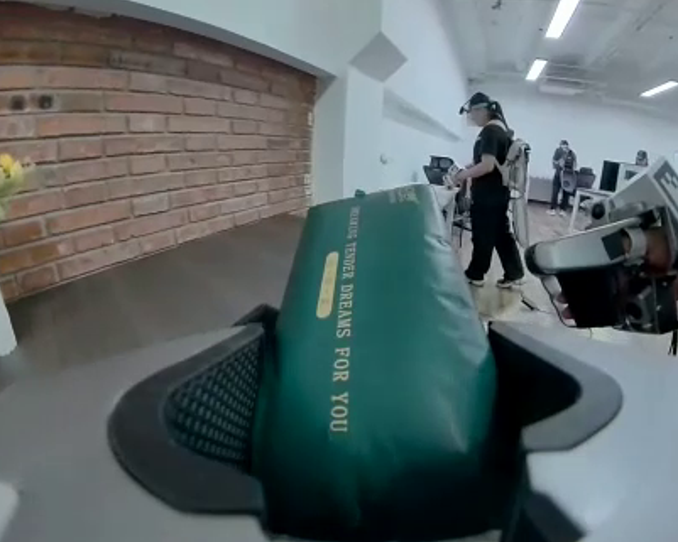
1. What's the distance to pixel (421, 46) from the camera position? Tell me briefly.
The camera's distance to pixel (421, 46) comes out to 160.0 centimetres.
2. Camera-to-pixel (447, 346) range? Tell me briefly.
Pixel (447, 346) has a depth from the camera of 6.9 centimetres.
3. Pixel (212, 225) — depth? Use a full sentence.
Seen from the camera, pixel (212, 225) lies at a depth of 86.4 centimetres.
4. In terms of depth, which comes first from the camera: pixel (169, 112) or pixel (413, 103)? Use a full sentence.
In the depth comparison of pixel (169, 112) and pixel (413, 103), the closer one is pixel (169, 112).
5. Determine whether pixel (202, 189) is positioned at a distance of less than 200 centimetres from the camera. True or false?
true
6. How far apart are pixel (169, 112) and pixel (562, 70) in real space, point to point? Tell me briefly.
The 3D distance between pixel (169, 112) and pixel (562, 70) comes to 580.1 centimetres.
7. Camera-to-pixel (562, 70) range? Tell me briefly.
Pixel (562, 70) sits 259.0 centimetres from the camera.
